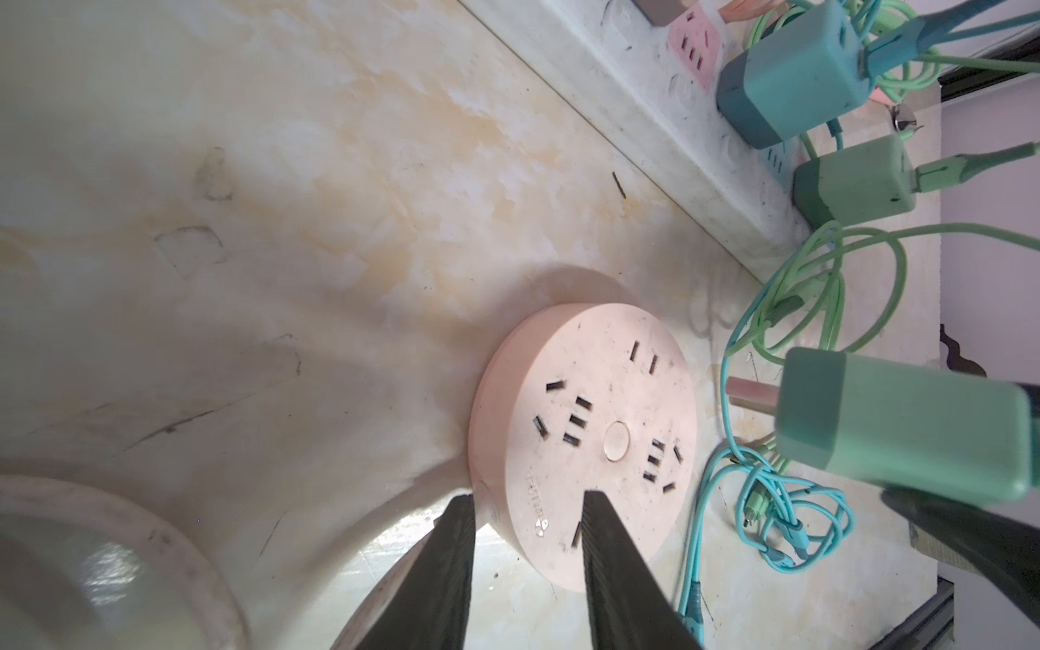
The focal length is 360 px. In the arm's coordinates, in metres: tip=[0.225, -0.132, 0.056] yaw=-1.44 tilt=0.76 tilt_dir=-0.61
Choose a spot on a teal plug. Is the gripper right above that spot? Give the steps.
Teal plug: at (861, 183)
Going straight down, the gripper lands at: (480, 483)
Gap right in the image ≈ 0.200 m
Gap up in the image ≈ 0.118 m
Image right, in the arm's axes = (cos(yaw), sin(yaw)) = (cos(-1.44), sin(-1.44)) = (0.130, -0.991)
Image up, in the arm's axes = (-sin(yaw), cos(yaw)) = (0.991, 0.130)
Move = gap right × image right + gap up × image up = 0.200 × (0.130, -0.991) + 0.118 × (0.991, 0.130) = (0.143, -0.183) m
Target = tip + move = (0.225, -0.132) + (0.143, -0.183) = (0.368, -0.315) m
Length of the move = √(0.143² + (-0.183)²) = 0.232 m
Lined up (within 0.02 m)? 0.232 ≥ 0.02, so no
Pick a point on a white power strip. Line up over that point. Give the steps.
White power strip: at (634, 79)
Going straight down, the gripper lands at: (480, 483)
Gap right in the image ≈ 0.060 m
Gap up in the image ≈ 0.140 m
Image right, in the arm's axes = (cos(yaw), sin(yaw)) = (cos(-1.44), sin(-1.44)) = (0.130, -0.991)
Image up, in the arm's axes = (-sin(yaw), cos(yaw)) = (0.991, 0.130)
Move = gap right × image right + gap up × image up = 0.060 × (0.130, -0.991) + 0.140 × (0.991, 0.130) = (0.147, -0.041) m
Target = tip + move = (0.225, -0.132) + (0.147, -0.041) = (0.372, -0.173) m
Length of the move = √(0.147² + (-0.041)²) = 0.153 m
Lined up before moving (within 0.02 m)? 0.153 ≥ 0.02, so no
